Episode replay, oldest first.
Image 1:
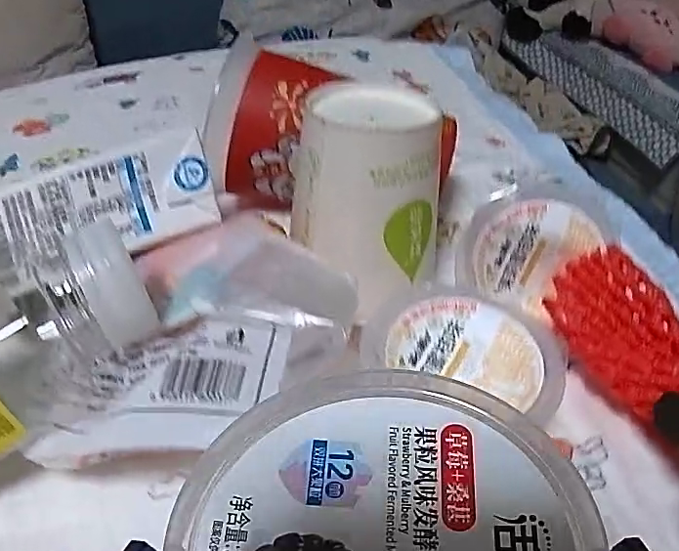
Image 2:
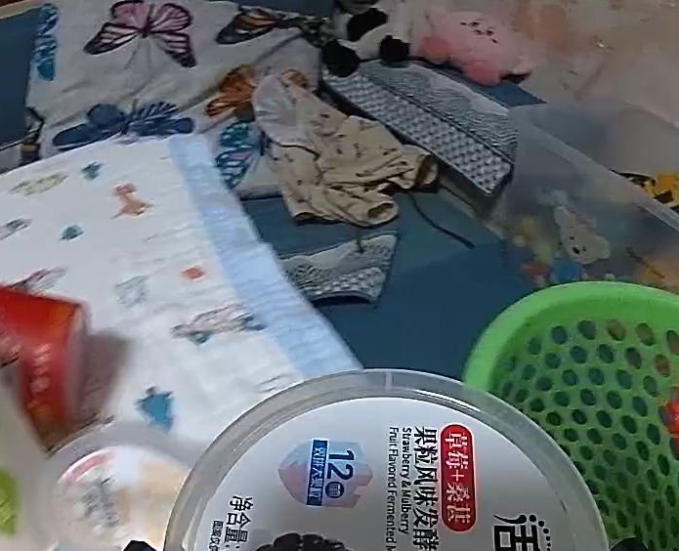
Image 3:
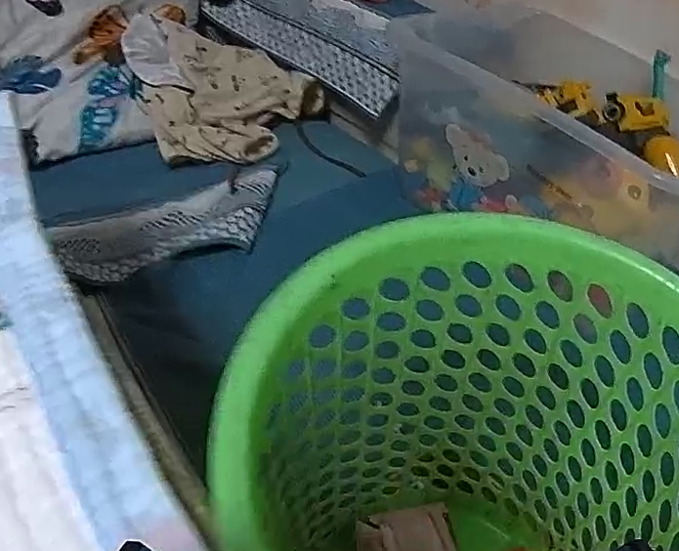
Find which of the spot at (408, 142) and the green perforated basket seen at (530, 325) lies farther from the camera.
the spot at (408, 142)
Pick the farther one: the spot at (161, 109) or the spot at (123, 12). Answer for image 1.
the spot at (123, 12)
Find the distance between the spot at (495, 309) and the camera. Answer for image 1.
21.1 centimeters
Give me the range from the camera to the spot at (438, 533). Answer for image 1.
10.6 centimeters
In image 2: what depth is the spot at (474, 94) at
105.4 centimeters
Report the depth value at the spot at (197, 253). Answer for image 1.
22.2 centimeters
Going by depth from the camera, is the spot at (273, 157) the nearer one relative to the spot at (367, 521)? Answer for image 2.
no
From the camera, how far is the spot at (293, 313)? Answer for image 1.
17.5 centimeters
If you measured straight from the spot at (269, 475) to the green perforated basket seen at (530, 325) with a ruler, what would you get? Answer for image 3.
18.2 centimeters
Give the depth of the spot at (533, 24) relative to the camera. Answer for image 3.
86.0 centimeters
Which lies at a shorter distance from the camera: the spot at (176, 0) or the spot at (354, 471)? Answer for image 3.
the spot at (354, 471)
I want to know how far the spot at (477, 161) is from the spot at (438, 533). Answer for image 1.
30.3 centimeters
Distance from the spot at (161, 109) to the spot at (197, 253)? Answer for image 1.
24.3 centimeters
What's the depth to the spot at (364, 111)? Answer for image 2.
121.9 centimeters
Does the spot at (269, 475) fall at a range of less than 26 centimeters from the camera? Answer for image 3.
yes
